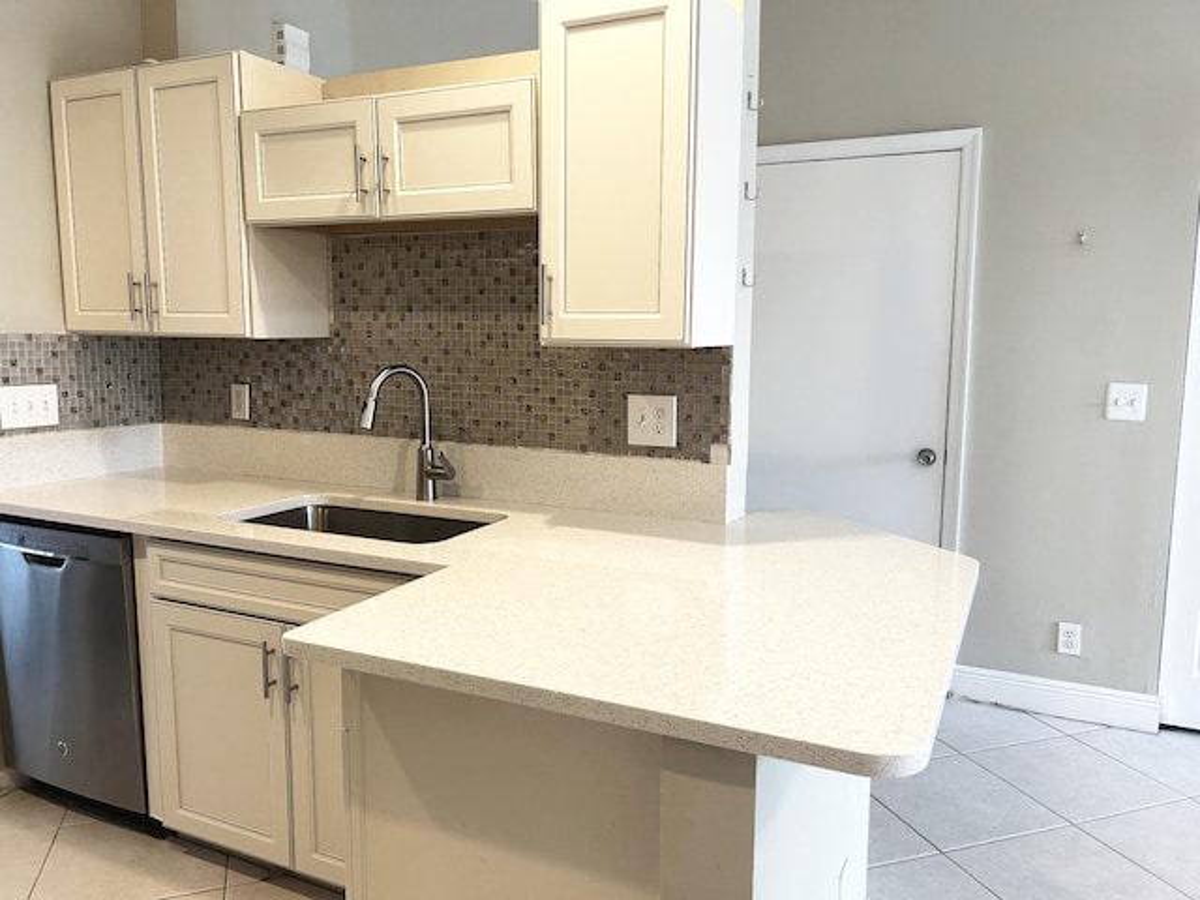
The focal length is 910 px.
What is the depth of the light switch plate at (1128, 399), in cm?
300.0
